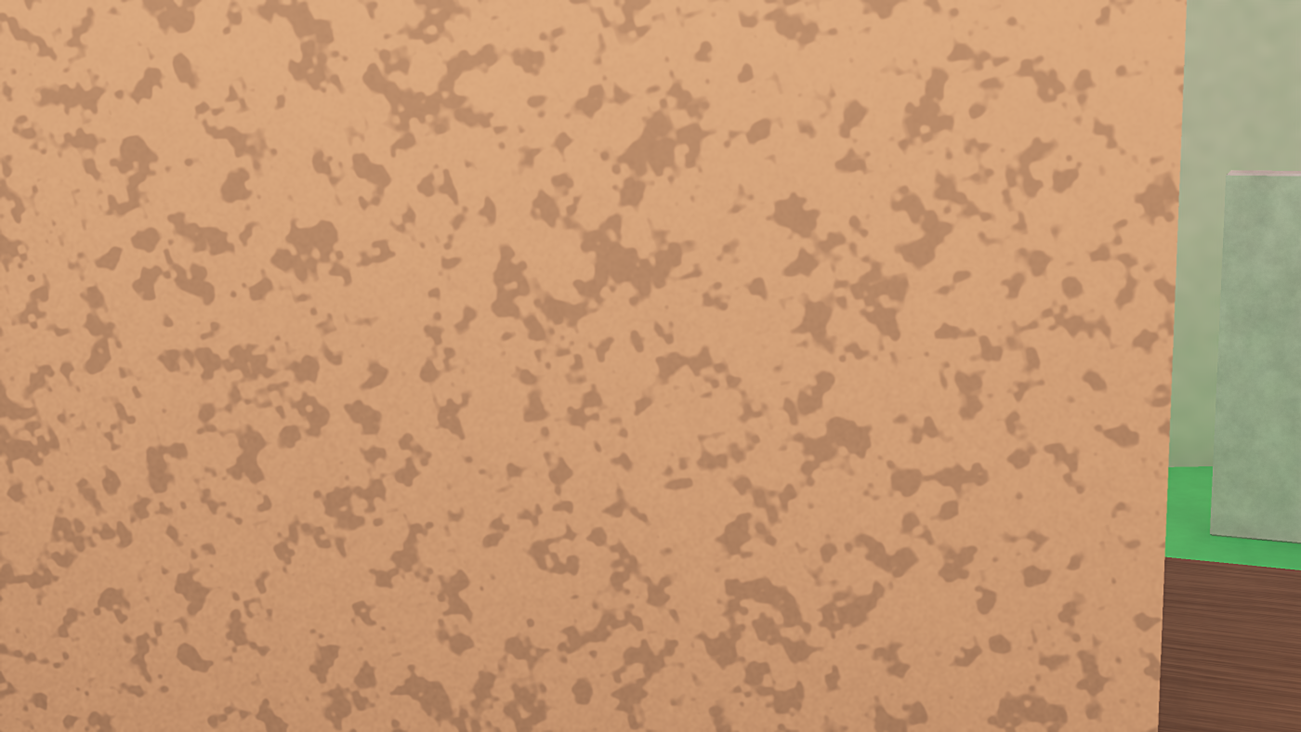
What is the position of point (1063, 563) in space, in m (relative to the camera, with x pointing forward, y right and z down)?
(0.153, 0.037, 0.018)

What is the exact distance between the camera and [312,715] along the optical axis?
171 mm

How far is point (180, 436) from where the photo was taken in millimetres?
168

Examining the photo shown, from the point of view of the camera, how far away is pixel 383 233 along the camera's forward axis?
0.160 metres

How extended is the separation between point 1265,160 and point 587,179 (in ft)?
12.457

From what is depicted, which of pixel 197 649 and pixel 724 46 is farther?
pixel 197 649

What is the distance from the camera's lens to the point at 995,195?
0.148 meters

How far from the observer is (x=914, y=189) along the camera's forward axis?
149 millimetres

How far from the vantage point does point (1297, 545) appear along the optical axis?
10.578 feet

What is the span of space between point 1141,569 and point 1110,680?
0.011m

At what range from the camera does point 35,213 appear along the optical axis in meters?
0.166

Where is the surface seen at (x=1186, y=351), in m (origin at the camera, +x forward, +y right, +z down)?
(3.762, 1.194, -0.032)

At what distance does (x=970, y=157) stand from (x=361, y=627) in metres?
0.075

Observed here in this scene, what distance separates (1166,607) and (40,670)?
1.493 ft

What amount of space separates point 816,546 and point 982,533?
0.60 inches

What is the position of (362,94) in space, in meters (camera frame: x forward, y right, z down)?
(0.157, -0.027, -0.025)

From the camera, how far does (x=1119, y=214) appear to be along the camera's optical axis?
14.6cm

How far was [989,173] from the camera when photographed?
14.8 cm

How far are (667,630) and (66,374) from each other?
2.57 inches
